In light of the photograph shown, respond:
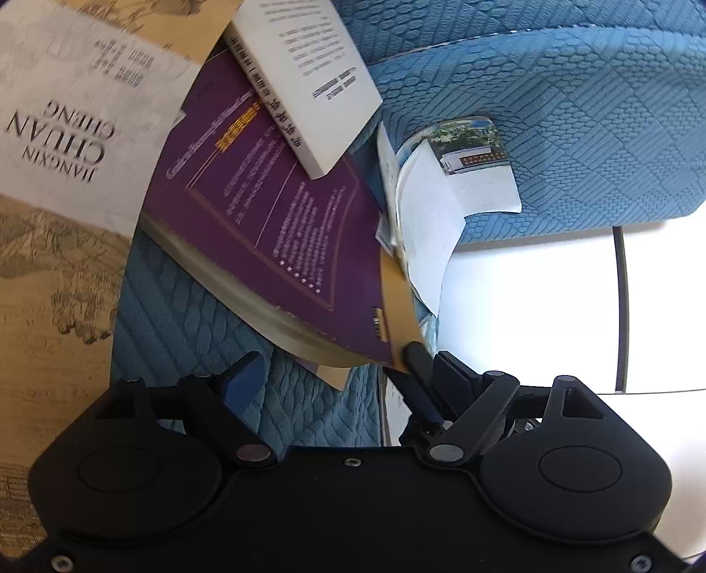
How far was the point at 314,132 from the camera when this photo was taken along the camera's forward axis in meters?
0.171

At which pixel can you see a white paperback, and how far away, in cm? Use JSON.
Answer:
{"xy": [309, 74], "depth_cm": 16.1}

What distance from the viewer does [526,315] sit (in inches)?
21.24

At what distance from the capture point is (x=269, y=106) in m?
0.149

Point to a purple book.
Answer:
(274, 228)

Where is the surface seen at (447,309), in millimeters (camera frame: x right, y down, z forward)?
(184, 48, 619)

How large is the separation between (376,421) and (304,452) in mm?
234

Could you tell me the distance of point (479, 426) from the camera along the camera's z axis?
0.070 metres

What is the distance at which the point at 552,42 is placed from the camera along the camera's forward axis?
0.192 m

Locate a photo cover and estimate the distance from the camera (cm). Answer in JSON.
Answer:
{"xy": [446, 185], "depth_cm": 42.3}

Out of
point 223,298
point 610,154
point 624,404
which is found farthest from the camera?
point 624,404

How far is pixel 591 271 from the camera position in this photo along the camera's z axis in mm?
493

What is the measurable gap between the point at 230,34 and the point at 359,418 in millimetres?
268

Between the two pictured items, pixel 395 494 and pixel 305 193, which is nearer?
pixel 395 494

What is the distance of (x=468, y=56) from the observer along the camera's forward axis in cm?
23.6

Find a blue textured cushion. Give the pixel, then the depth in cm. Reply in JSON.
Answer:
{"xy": [550, 109], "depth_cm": 28.0}

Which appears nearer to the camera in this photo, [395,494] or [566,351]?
[395,494]

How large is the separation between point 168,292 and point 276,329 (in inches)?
2.44

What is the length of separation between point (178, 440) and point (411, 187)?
0.334 m

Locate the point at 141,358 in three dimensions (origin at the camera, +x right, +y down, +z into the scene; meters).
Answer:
(-0.075, 0.027, 0.102)

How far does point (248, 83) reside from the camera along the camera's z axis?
0.452 ft
